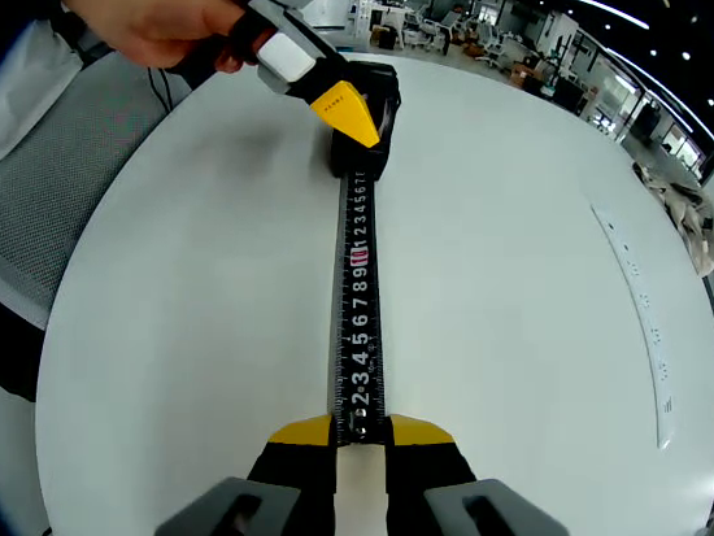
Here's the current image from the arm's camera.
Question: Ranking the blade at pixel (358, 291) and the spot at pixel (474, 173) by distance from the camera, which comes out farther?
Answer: The spot at pixel (474, 173).

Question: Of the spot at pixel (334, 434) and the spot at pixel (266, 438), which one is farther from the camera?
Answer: The spot at pixel (266, 438).

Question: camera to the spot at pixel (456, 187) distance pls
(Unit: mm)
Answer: 219 millimetres.

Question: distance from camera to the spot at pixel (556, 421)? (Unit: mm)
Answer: 121 millimetres.

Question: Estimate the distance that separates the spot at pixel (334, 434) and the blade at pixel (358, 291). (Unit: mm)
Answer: 77 millimetres.

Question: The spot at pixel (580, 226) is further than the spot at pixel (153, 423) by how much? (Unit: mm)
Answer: 115 millimetres.

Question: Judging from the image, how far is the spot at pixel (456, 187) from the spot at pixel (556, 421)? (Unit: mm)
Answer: 198 millimetres.

